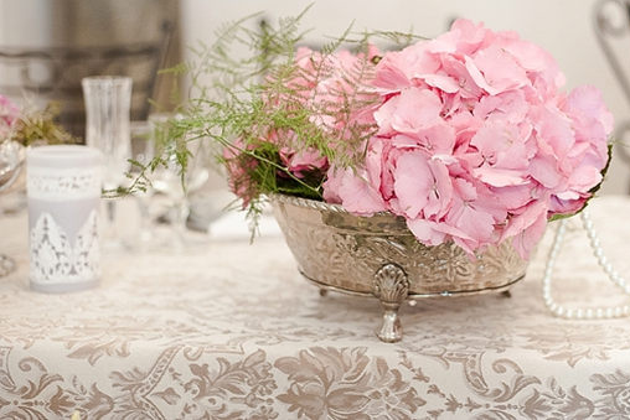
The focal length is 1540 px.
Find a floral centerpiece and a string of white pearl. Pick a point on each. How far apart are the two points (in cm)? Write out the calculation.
Floral centerpiece: pixel (401, 144), depth: about 129.3 cm
String of white pearl: pixel (621, 283), depth: about 146.7 cm
Gap across the image: about 24.7 cm
Depth gap = 146.7 - 129.3 = 17.4 cm
Straight-line distance = sqrt(gap across the image^2 + depth gap^2) = sqrt(24.7^2 + 17.4^2) = 30.2 cm
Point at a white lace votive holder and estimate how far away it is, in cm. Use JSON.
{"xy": [63, 217], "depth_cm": 149.9}
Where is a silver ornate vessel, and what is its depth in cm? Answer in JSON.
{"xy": [385, 259], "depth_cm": 137.2}
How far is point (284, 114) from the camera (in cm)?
135.2
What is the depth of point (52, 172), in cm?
148.9
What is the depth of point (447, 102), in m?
1.328
